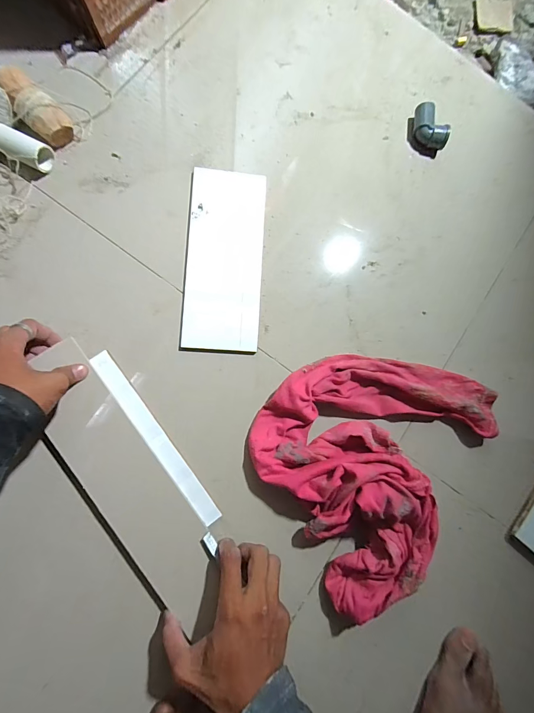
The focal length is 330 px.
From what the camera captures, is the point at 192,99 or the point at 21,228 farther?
the point at 192,99

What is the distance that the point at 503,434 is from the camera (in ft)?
1.531

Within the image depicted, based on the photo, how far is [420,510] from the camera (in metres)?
0.381

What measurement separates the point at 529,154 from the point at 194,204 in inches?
20.61

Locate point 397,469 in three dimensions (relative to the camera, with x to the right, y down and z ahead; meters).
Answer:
(0.149, 0.129, 0.382)

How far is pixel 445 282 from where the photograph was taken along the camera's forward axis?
48.3cm

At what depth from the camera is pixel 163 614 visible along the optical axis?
1.245ft

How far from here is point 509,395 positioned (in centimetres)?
46.9

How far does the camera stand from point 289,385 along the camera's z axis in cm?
41.2

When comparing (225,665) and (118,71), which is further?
(118,71)

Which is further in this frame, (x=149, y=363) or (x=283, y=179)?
(x=283, y=179)

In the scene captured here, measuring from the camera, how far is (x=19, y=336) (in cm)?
35.3

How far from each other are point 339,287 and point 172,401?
0.274 m

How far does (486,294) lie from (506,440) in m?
0.210

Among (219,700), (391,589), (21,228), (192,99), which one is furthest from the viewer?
(192,99)

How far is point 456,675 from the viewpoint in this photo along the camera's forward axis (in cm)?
39.7

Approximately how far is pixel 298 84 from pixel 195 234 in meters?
0.284

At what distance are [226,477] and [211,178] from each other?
40.1 centimetres

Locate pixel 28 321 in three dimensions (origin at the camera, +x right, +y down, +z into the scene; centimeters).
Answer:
(-26.8, -3.9, 37.4)

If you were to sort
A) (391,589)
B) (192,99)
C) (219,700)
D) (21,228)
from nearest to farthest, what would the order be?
(219,700), (391,589), (21,228), (192,99)

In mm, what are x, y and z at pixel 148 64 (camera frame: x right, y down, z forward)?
(-166, -410, 468)

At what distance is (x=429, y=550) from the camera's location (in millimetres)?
384

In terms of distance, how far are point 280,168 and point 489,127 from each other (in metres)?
0.339
